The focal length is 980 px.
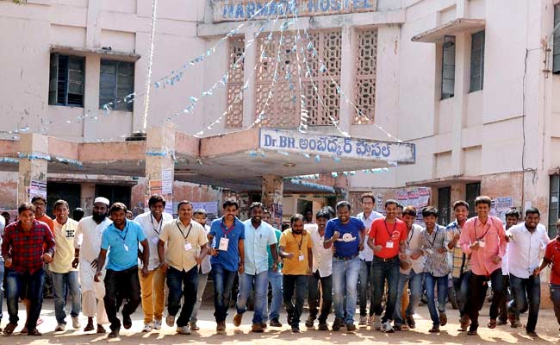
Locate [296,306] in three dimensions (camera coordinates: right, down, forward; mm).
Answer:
(207, 1653, 12094)

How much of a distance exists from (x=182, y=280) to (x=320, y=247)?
1965mm

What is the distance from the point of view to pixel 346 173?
24000 millimetres

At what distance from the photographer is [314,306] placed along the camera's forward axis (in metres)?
12.5

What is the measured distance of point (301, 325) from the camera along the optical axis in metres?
13.0

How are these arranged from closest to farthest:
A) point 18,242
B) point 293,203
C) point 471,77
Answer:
point 18,242, point 471,77, point 293,203

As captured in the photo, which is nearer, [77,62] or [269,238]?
[269,238]

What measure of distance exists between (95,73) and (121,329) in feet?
46.6

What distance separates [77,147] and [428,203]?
353 inches

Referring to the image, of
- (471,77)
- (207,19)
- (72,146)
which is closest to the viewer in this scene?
(72,146)

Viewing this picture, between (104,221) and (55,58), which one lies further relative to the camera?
(55,58)

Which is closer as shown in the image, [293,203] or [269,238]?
[269,238]

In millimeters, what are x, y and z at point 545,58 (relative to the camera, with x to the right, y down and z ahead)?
(5227, -2245, 19281)

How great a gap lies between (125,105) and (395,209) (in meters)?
14.8

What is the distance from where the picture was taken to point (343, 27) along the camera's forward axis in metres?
24.4

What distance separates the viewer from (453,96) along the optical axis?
22375 mm

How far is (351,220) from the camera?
12.0m

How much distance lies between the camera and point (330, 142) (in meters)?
16.9

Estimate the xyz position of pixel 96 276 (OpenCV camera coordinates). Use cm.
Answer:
(-205, 116, 1094)

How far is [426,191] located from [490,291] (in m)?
5.51

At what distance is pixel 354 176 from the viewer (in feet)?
81.3

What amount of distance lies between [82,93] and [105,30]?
1.72 m

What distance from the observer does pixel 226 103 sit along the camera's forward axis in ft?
84.3
